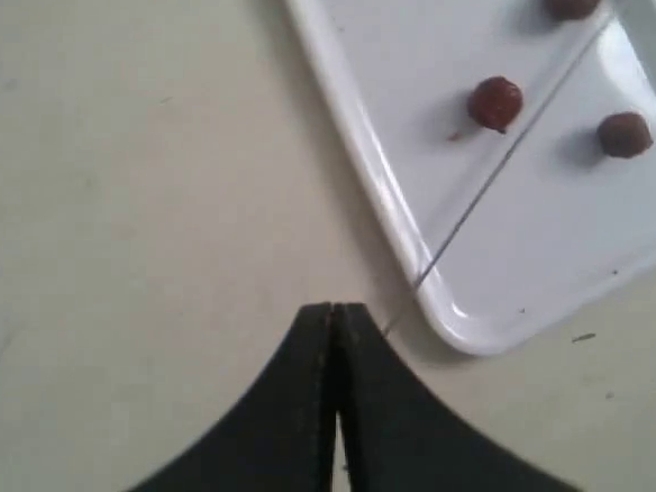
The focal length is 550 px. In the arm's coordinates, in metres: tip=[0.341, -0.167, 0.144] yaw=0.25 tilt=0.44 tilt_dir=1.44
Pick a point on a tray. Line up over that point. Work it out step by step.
Tray: pixel (402, 32)
Where the gripper would land: (273, 275)
Offset right in the picture ≈ 0.071 m
Offset up in the picture ≈ 0.132 m
Picture right, in the arm's axes = (cos(yaw), sin(yaw)) = (cos(0.25), sin(0.25)) = (0.969, 0.247)
Picture up, in the arm's axes = (-sin(yaw), cos(yaw)) = (-0.247, 0.969)
Move = offset right × picture right + offset up × picture up = 0.071 × (0.969, 0.247) + 0.132 × (-0.247, 0.969) = (0.036, 0.145) m
Goal = tip + move = (0.341, -0.167) + (0.036, 0.145) = (0.377, -0.022) m
Length of the move = √(0.036² + 0.145²) = 0.149 m
Lined up before moving (within 0.02 m)? 0.149 ≥ 0.02, so no
